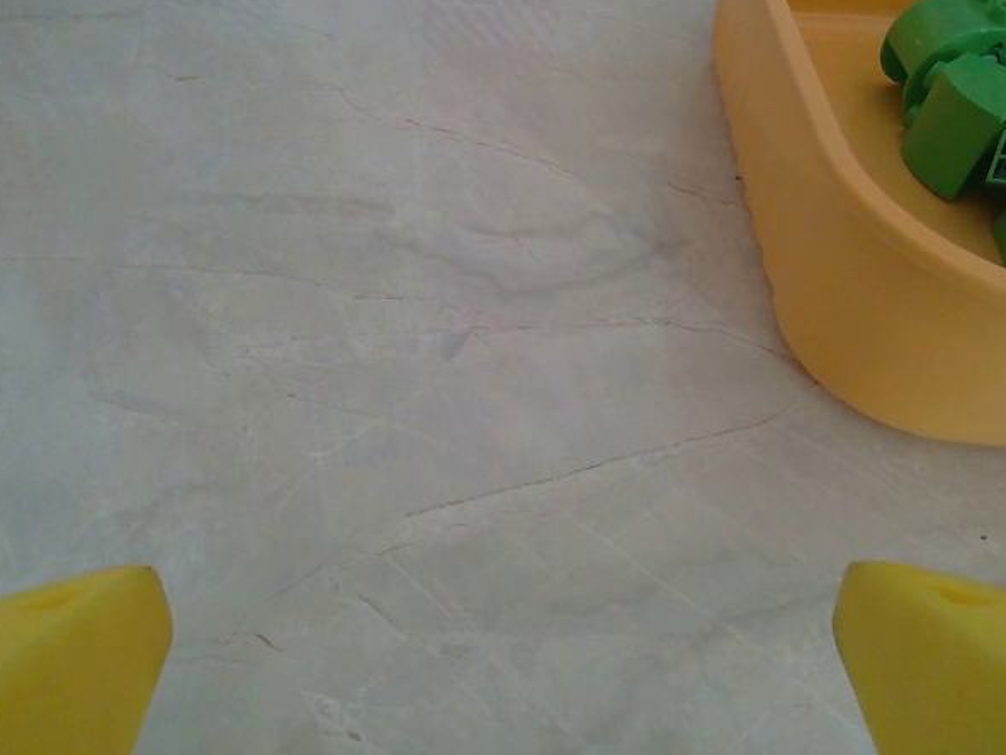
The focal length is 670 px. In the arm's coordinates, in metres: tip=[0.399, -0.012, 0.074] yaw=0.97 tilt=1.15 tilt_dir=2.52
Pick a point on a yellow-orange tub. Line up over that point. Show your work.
Yellow-orange tub: at (899, 305)
Where the gripper would land: (488, 697)
Gap right in the picture ≈ 0.085 m
Gap up in the picture ≈ 0.063 m
Picture right, in the arm's axes = (cos(yaw), sin(yaw)) = (cos(0.97), sin(0.97)) = (0.565, 0.825)
Picture up, in the arm's axes = (-sin(yaw), cos(yaw)) = (-0.825, 0.565)
Move = gap right * picture right + gap up * picture up = 0.085 * (0.565, 0.825) + 0.063 * (-0.825, 0.565) = (-0.004, 0.106) m
New position = tip + move = (0.399, -0.012) + (-0.004, 0.106) = (0.395, 0.094) m
Length of the move = sqrt((-0.004)^2 + 0.106^2) = 0.106 m
Lined up to begin with (within 0.02 m)? 0.106 >= 0.02, so no
